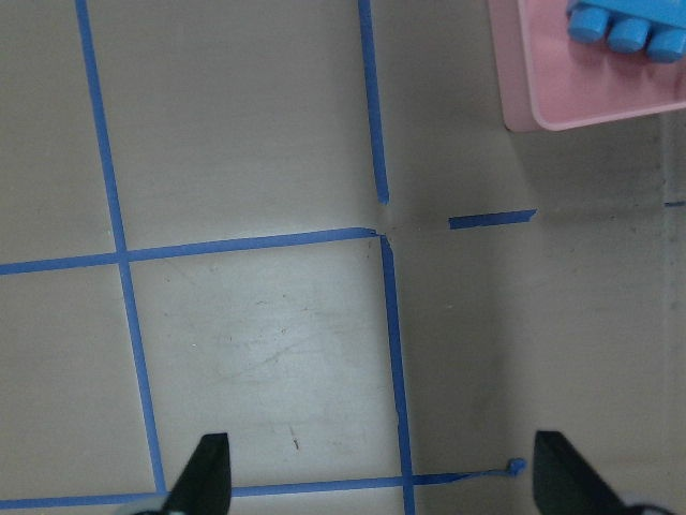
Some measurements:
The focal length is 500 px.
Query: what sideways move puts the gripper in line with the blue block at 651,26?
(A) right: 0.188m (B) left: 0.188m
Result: (A)
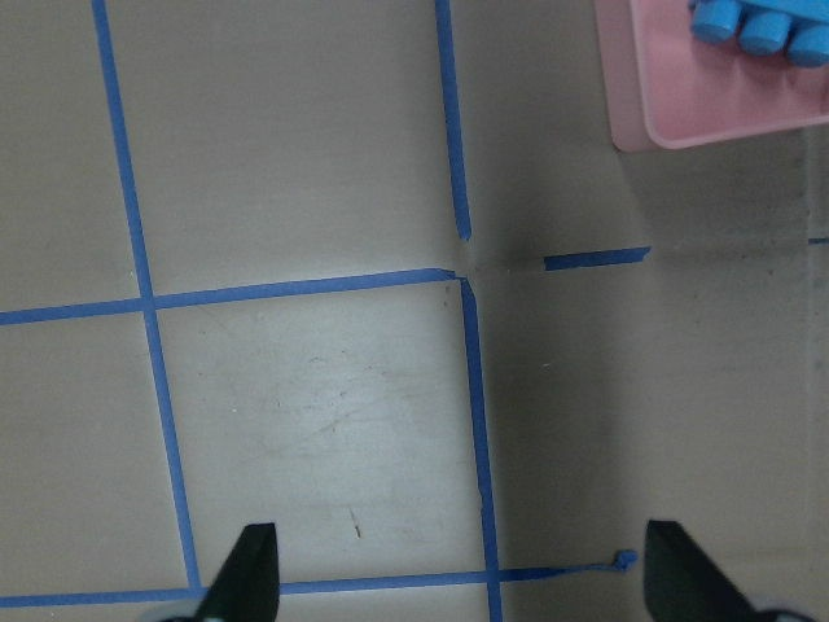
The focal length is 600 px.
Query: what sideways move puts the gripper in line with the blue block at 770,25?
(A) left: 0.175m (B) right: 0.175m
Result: (B)
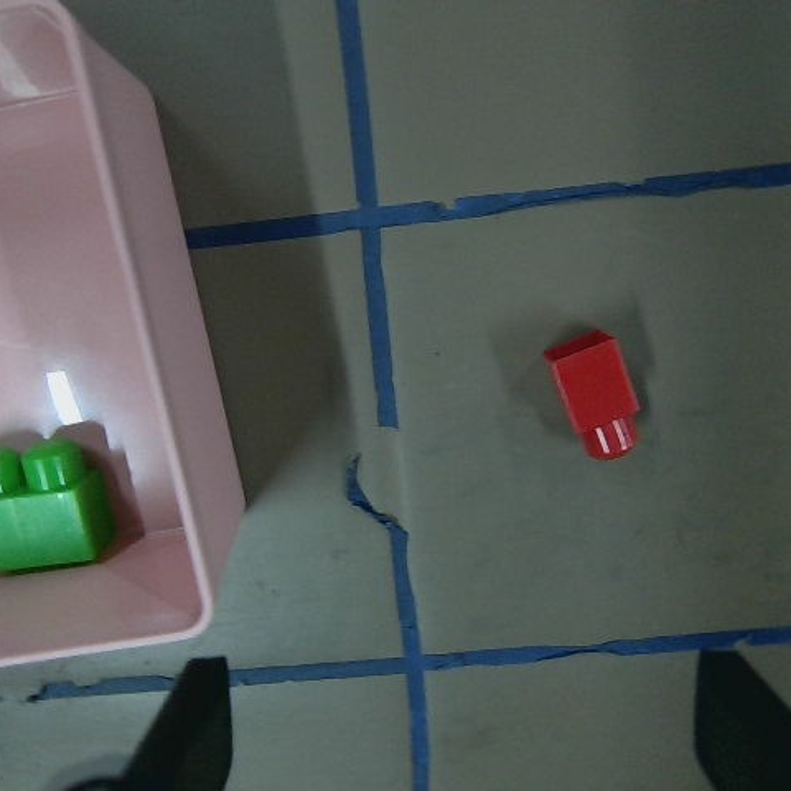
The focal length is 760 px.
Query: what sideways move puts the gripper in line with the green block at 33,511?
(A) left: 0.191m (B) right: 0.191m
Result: (A)
